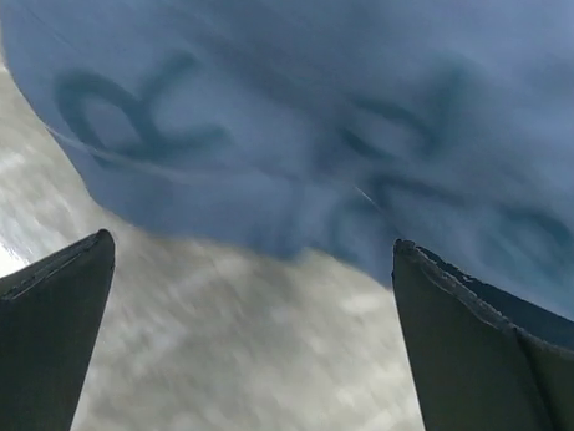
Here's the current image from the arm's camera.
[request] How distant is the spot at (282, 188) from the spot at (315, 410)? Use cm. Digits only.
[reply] 13.4
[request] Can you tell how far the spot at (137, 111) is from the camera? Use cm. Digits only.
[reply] 21.5
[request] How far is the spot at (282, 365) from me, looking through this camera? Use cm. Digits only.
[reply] 27.3
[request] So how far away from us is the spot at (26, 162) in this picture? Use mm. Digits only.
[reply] 216
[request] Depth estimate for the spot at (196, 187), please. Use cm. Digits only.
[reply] 23.2
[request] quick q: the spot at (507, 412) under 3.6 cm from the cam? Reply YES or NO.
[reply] NO.
